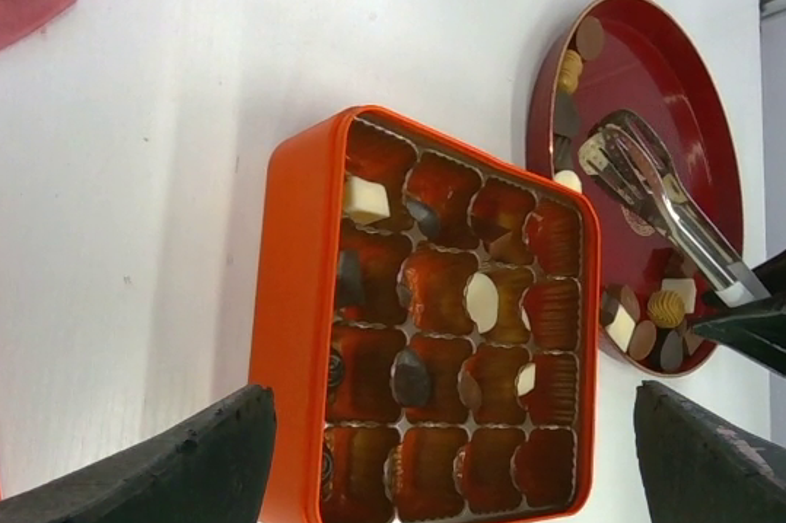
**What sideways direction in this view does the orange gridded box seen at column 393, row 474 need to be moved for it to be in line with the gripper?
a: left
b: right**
b

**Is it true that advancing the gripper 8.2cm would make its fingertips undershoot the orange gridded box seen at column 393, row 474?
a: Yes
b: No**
b

